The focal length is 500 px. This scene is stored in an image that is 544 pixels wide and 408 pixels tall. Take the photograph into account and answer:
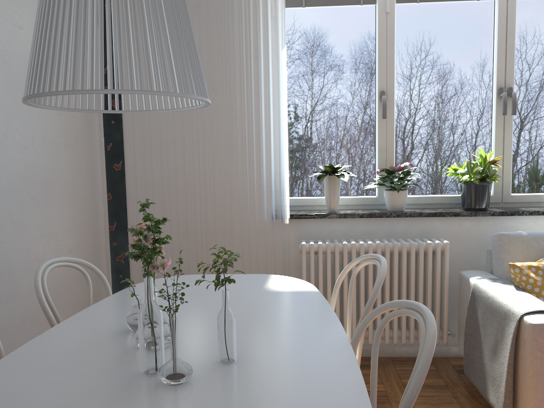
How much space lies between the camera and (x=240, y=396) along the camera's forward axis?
1067 mm

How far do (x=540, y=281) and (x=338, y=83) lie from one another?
5.65 feet

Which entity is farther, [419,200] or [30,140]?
[419,200]

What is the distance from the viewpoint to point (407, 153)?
3.36 metres

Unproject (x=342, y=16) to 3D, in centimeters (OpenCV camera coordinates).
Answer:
(46, -123, 331)

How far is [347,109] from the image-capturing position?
132 inches

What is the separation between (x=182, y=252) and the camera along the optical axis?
3.16 m

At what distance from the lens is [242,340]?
1.41m

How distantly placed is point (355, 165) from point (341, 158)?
10 cm

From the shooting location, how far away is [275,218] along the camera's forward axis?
310cm

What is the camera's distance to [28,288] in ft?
7.64

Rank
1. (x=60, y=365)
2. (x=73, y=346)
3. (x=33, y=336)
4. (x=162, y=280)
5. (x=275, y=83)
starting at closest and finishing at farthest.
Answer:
(x=60, y=365) → (x=73, y=346) → (x=162, y=280) → (x=33, y=336) → (x=275, y=83)

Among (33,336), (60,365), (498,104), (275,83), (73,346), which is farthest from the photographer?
(498,104)

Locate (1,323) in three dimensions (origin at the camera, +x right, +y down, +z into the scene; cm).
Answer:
(-115, 51, 212)

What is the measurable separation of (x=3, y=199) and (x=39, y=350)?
3.40ft

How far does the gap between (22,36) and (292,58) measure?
5.43ft

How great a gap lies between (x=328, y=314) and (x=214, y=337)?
40 centimetres

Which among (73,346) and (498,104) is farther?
(498,104)

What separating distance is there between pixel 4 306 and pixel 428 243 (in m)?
2.22

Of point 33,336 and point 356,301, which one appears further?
point 356,301

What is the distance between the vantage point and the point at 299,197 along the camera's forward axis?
3397 millimetres

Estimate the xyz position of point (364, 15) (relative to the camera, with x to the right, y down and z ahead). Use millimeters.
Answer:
(604, -1234, 3297)

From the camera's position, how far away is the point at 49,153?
256 centimetres
